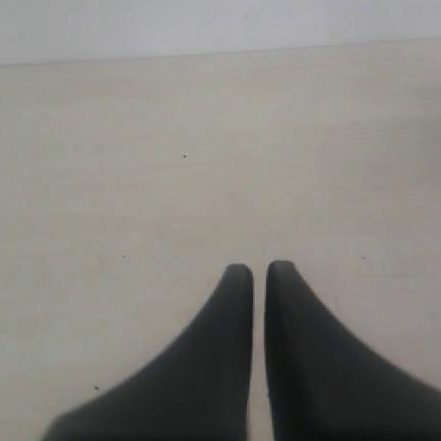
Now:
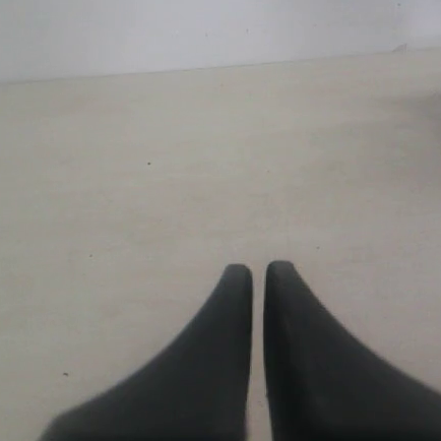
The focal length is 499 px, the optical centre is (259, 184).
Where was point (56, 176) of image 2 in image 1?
[87, 165]
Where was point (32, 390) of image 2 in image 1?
[57, 403]
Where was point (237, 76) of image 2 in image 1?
[276, 61]
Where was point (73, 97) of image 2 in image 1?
[107, 79]
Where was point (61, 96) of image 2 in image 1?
[94, 78]
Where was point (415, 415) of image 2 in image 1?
on the gripper
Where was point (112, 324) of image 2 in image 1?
[141, 333]
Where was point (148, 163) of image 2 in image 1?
[182, 154]
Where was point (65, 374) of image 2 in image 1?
[92, 387]
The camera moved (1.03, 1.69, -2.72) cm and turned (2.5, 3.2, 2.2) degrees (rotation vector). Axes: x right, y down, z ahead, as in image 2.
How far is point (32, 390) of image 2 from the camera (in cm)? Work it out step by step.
In image 1: (57, 403)
Lens distortion: small
With the camera's turn undone = (57, 403) rotated by (-2.5, -3.2, -2.2) degrees = (29, 444)
Parallax in y = 444 - 390 = 54 px
Pixels from centre = 444 - 184 = 260 px
Depth = (focal length * move down - pixels from centre * move ahead) / parallax = (499 * 1.69 - 260 * (-2.72)) / 54 = (843.31 - (-707.2)) / 54 = 1550.51 / 54 = 28.7 cm
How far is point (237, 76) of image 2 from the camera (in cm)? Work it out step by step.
In image 1: (276, 61)
Lens distortion: small
With the camera's turn undone = (276, 61) rotated by (-2.5, -3.2, -2.2) degrees = (244, 84)
Parallax in y = 84 - 76 = 8 px, too small to triangulate
Depth ~ 67.0 cm
